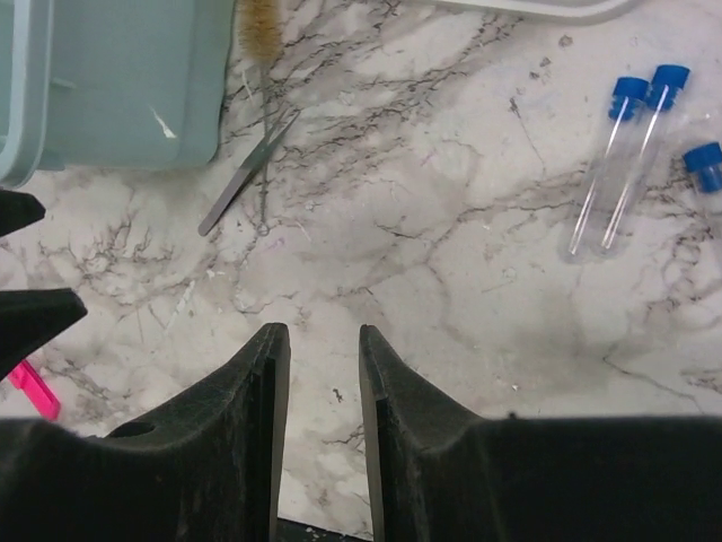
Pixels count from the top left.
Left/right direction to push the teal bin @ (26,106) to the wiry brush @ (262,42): right.
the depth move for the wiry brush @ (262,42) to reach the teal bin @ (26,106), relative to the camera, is closer
